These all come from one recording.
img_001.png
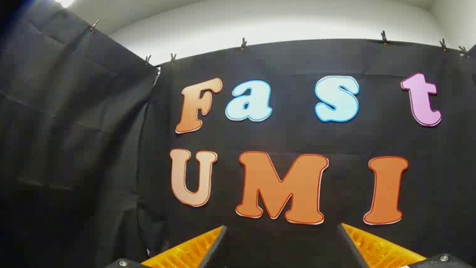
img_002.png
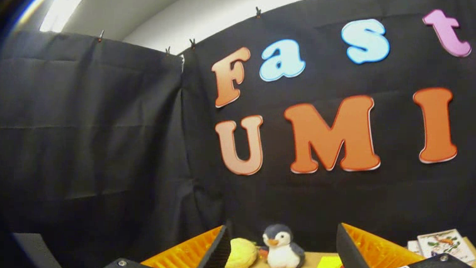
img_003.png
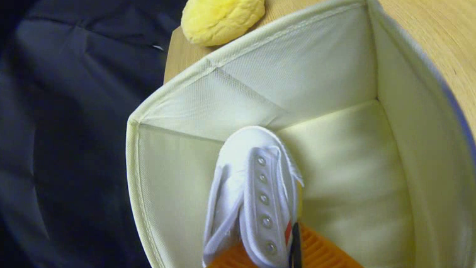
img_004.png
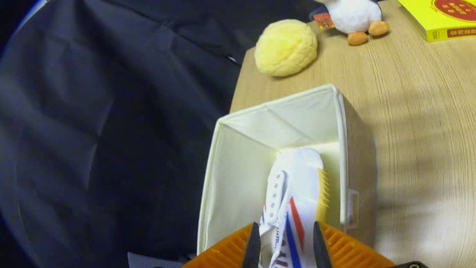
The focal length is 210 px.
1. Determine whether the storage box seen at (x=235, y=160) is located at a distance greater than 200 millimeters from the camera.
Yep.
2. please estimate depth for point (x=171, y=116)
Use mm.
885 millimeters.
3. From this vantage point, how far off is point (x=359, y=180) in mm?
179 millimeters.
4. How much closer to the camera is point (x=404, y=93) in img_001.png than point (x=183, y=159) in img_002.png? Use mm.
606 millimeters.
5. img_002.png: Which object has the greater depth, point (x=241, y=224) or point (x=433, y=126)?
Point (x=241, y=224).
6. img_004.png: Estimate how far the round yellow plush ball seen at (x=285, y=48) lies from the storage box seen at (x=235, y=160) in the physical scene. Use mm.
297 millimeters.
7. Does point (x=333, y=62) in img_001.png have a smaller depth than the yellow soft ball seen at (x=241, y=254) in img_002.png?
Nope.
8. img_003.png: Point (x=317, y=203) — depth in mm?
209 millimeters.
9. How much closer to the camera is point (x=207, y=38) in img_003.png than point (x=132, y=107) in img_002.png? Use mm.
774 millimeters.
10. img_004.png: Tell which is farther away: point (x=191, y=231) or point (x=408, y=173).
Point (x=191, y=231).
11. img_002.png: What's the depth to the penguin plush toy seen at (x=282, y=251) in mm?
560 millimeters.
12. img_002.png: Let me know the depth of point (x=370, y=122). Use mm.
609 millimeters.
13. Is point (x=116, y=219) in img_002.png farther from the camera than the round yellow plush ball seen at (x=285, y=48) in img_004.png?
Yep.
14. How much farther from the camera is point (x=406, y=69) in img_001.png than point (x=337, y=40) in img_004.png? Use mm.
208 millimeters.
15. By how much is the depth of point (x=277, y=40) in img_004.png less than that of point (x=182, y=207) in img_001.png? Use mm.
548 millimeters.
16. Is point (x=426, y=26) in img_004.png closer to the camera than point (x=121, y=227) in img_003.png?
Yep.
